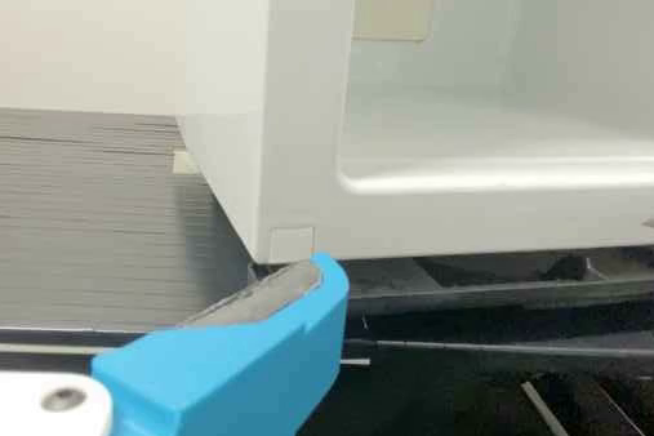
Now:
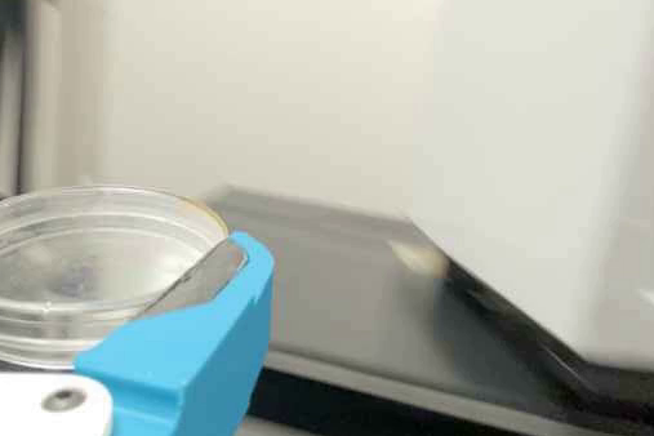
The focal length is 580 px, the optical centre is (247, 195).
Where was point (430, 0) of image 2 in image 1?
out of view
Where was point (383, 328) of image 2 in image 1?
[87, 258]
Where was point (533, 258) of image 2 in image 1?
[226, 144]
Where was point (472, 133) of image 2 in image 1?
out of view
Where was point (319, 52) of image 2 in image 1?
out of view
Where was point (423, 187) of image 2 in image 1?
[175, 76]
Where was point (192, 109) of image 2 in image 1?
out of view
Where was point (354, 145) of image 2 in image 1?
[137, 39]
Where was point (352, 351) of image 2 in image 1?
[18, 302]
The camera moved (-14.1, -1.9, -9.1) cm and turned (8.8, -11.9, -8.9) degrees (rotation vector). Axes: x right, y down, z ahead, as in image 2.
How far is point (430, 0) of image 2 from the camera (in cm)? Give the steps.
Match in image 1: out of view, so can't triangulate
Depth by eye ~ 97.7 cm
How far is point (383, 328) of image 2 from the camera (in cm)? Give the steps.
Match in image 1: (87, 258)
Lens distortion: small
Corrected for the turn = (87, 258) rotated by (-8.8, 11.9, 8.9) degrees = (194, 330)
Shift in x = 194 - 383 = -189 px
Pixels from centre = 194 - 247 = -53 px
Depth = (focal length * move right - pixels from centre * move ahead) / shift = (580 * (-14.1) - (-53) * (-9.1)) / (-189) = (-8178 - 482.3) / (-189) = -8660.3 / (-189) = 45.8 cm
